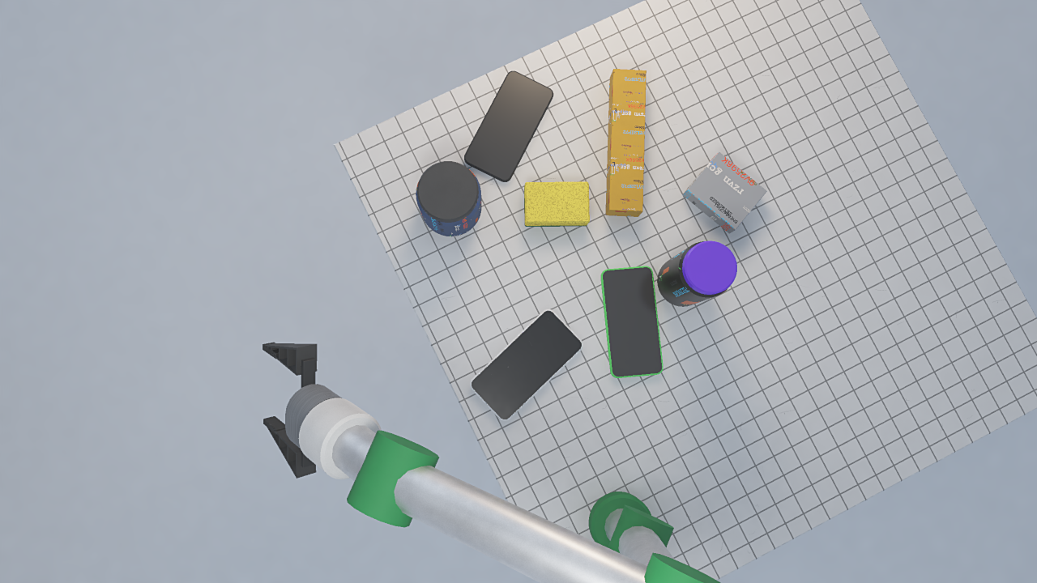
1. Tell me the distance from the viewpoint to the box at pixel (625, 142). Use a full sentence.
Measured from the camera, the box at pixel (625, 142) is 1078 mm away.
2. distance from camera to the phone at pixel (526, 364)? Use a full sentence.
From where the picture was taken, the phone at pixel (526, 364) is about 1067 mm away.
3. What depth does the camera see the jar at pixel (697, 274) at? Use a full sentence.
The z-distance from the camera to the jar at pixel (697, 274) is 946 mm.
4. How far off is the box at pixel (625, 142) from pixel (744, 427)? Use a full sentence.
The straight-line distance between pixel (744, 427) and the box at pixel (625, 142) is 422 mm.
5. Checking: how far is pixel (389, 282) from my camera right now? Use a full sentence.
From the viewpoint of this photo, pixel (389, 282) is 1954 mm away.
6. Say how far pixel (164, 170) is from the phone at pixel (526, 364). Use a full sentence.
A straight line from pixel (164, 170) to the phone at pixel (526, 364) would be 1326 mm long.
